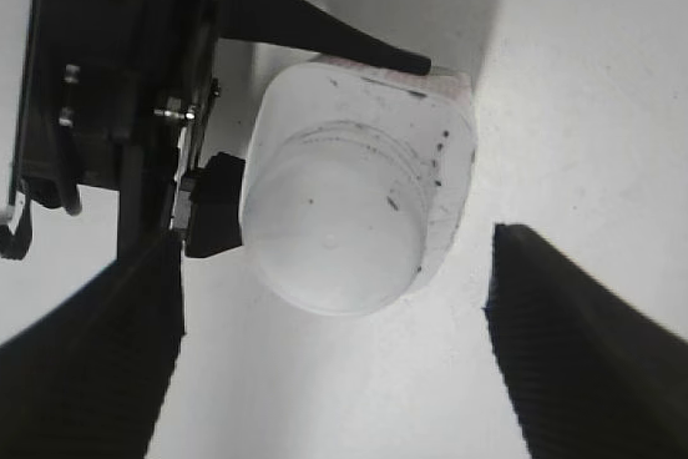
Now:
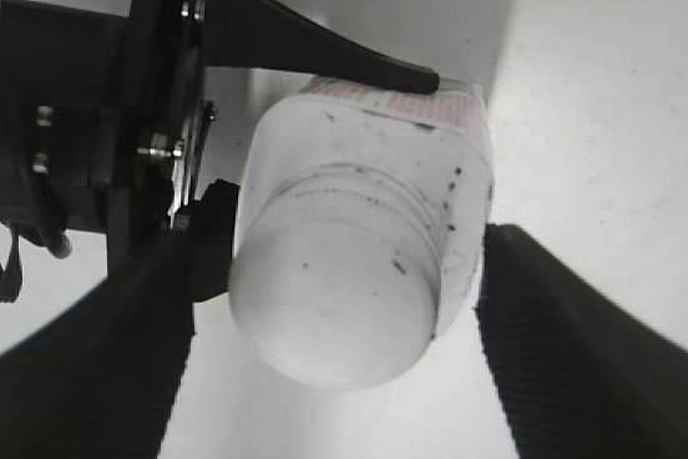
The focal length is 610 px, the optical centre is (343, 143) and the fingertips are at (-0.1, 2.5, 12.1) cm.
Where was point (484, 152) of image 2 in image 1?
[469, 120]
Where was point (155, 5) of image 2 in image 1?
out of view
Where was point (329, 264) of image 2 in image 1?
[331, 200]
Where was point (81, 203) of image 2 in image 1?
[99, 159]
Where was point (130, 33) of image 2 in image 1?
[150, 3]
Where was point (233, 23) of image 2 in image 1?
[246, 0]
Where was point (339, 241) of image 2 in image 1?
[341, 181]
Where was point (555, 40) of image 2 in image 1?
[537, 36]
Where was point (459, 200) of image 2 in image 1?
[445, 159]
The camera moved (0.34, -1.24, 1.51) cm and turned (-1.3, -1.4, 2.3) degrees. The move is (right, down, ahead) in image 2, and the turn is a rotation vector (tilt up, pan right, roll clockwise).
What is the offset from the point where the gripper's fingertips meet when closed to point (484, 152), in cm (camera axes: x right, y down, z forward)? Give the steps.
In image 1: (469, 120)
Lens distortion: small
Corrected for the turn = (469, 120) rotated by (1.3, 1.4, -2.3) degrees = (483, 101)
Shift in y = 101 - 152 = -51 px
Pixels from centre = 101 - 143 = -42 px
Depth = (focal length * move down - pixels from centre * move ahead) / shift = (610 * (-1.24) - (-42) * 1.51) / (-51) = (-756.4 - (-63.42)) / (-51) = -692.98 / (-51) = 13.6 cm
Right of the camera = (x - centre x) * depth / focal length = (484 - 343) * 13.6 / 610 = 3.1 cm
Down from the camera = (y - centre y) * depth / focal length = (152 - 143) * 13.6 / 610 = 0.2 cm
From the fingertips = (right, down, depth) - fingertips = (3.1, 0.2, 13.6) - (-0.1, 2.5, 12.1) = (3.2, -2.3, 1.5) cm
If I closed now, would that point be between the fingertips? no
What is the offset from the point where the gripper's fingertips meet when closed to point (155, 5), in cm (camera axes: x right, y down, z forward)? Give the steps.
In image 1: out of view, so can't triangulate
Depth by eye ~ 15.7 cm
Right of the camera = (x - centre x) * depth / focal length = (155 - 343) * 15.7 / 610 = -4.8 cm
Down from the camera = (y - centre y) * depth / focal length = (5 - 143) * 15.7 / 610 = -3.6 cm
From the fingertips = (right, down, depth) - fingertips = (-4.8, -3.6, 15.7) - (-0.1, 2.5, 12.1) = (-4.7, -6.1, 3.6) cm
If I closed now, would that point be between the fingertips? no
